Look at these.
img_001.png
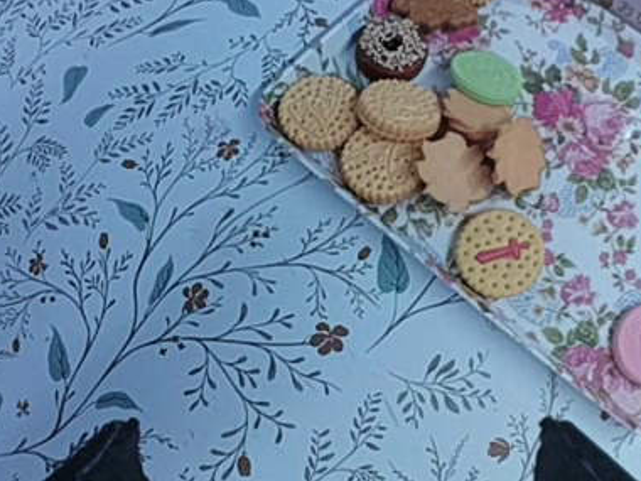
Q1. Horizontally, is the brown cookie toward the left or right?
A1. Right.

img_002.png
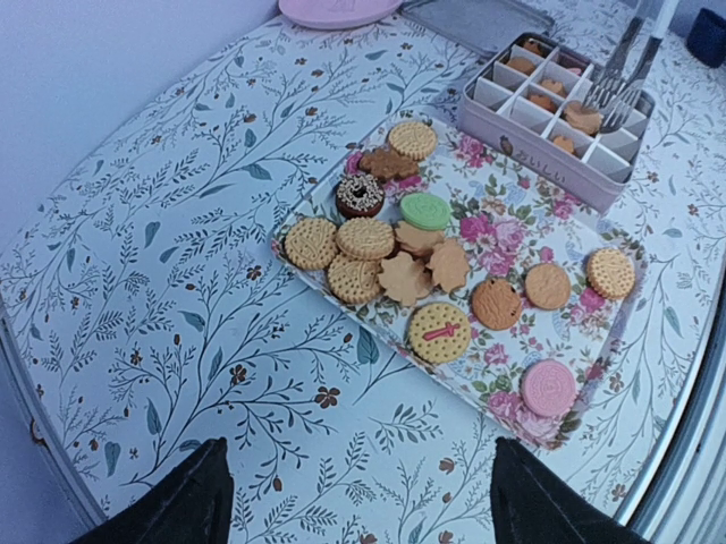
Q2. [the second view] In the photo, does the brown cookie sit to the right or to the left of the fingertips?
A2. Right.

